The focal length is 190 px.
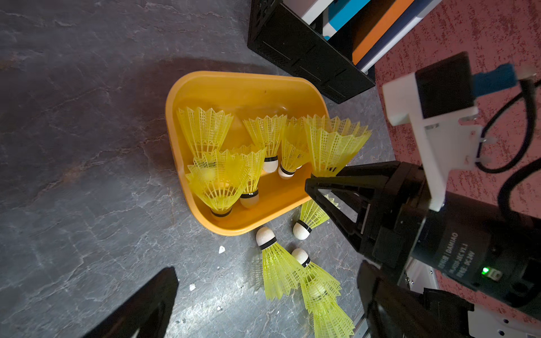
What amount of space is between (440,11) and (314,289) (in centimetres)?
72.4

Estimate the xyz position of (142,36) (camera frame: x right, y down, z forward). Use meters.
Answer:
(-0.153, -0.149, 0.231)

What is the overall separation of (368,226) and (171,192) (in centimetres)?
20.8

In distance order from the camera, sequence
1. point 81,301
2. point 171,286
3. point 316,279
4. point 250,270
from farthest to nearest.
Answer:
point 316,279 > point 250,270 > point 81,301 > point 171,286

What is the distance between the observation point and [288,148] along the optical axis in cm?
27.9

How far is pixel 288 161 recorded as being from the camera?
288 mm

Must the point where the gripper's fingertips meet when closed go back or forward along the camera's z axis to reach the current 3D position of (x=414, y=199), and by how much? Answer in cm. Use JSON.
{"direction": "forward", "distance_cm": 4.3}

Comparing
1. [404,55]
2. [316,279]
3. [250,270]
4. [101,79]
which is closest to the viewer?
[101,79]

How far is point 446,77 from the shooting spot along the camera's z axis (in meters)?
0.119

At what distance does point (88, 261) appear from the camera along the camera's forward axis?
175 mm

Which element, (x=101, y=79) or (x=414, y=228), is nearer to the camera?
(x=414, y=228)

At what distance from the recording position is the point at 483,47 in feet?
1.530

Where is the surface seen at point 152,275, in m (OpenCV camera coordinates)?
(-0.122, 0.107, 0.201)

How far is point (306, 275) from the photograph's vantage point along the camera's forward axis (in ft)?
0.968

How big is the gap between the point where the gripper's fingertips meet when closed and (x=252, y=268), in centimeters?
19.2

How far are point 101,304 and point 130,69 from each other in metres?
0.229

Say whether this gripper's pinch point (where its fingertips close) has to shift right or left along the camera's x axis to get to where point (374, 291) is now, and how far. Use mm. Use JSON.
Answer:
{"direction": "right", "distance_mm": 46}

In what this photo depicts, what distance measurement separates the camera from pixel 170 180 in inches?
8.83

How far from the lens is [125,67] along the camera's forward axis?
0.216 m

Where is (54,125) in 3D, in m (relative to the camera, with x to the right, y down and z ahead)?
(-0.198, -0.037, 0.176)

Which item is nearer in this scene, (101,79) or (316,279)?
(101,79)

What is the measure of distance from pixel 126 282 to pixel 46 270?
0.197ft

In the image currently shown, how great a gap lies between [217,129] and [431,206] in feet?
0.655

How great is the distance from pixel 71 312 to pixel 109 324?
0.172 m

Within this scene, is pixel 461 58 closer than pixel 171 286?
No

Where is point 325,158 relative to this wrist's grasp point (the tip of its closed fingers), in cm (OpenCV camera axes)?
(5.5, -5.9, 8.9)

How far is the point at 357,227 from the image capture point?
16.7 centimetres
